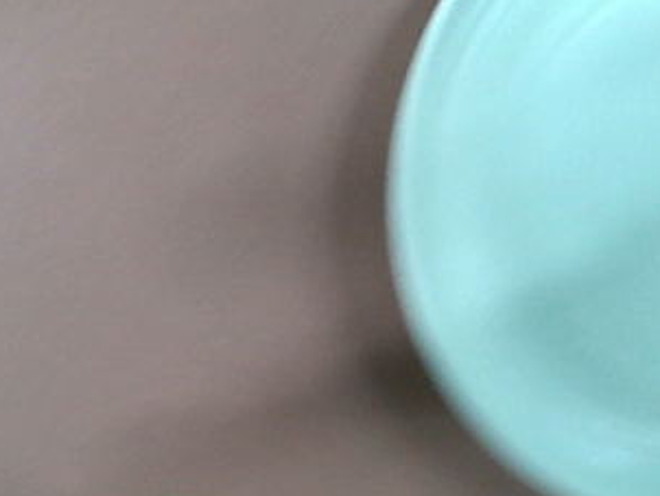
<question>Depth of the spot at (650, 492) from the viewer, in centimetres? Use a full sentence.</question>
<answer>In camera coordinates, the spot at (650, 492) has a depth of 25.6 centimetres.</answer>
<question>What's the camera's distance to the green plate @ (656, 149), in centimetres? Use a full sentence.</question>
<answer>The camera's distance to the green plate @ (656, 149) comes out to 25.8 centimetres.</answer>
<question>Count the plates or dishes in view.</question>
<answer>Just one.</answer>
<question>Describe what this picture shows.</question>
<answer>A blurry close-up shows part of a round, pale turquoise dish on a plain brownish-grey surface with soft shadows.</answer>
